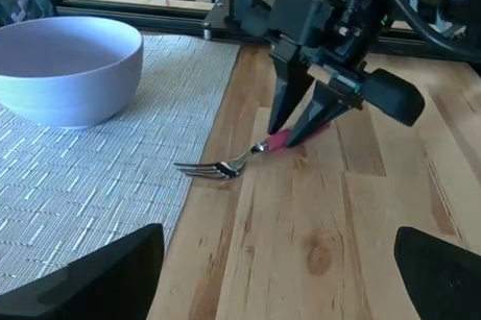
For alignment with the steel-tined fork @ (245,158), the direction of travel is left.
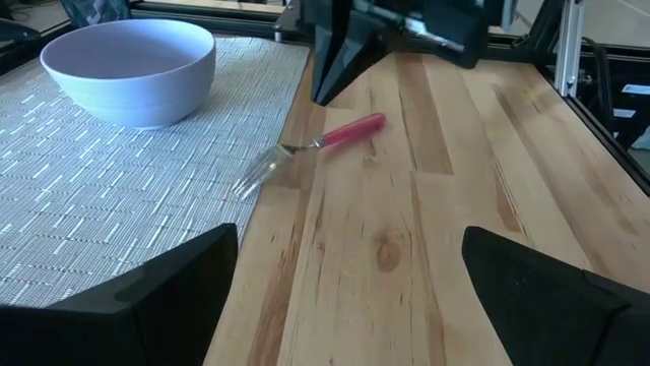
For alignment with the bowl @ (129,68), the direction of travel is left.
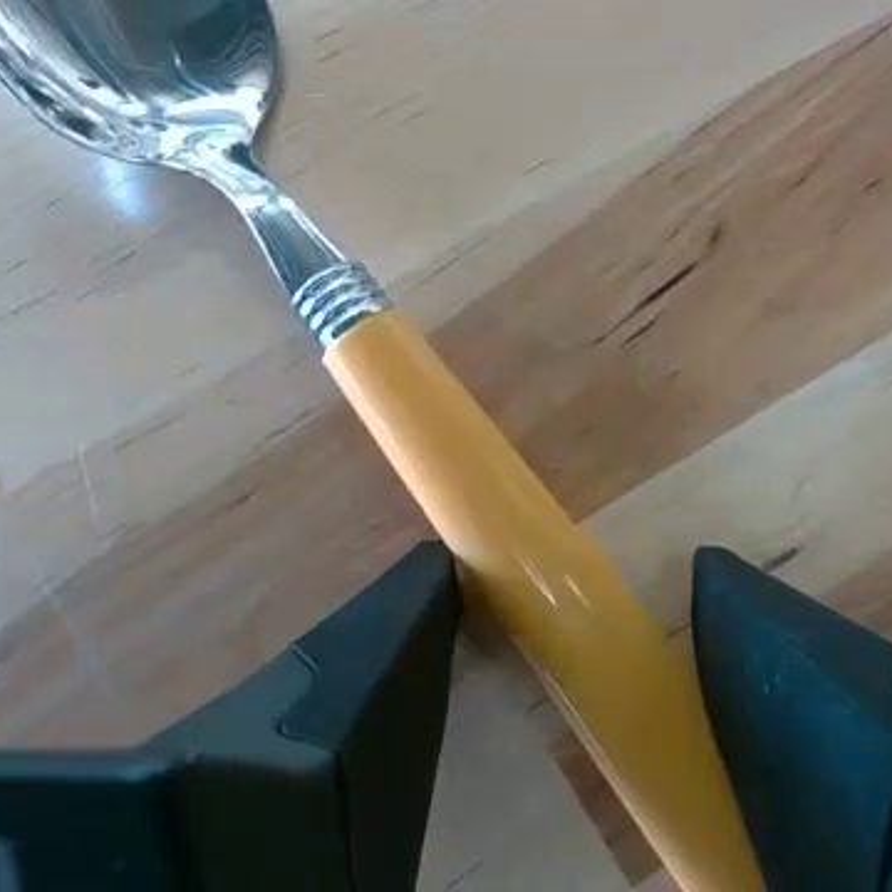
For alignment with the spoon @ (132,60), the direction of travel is left.
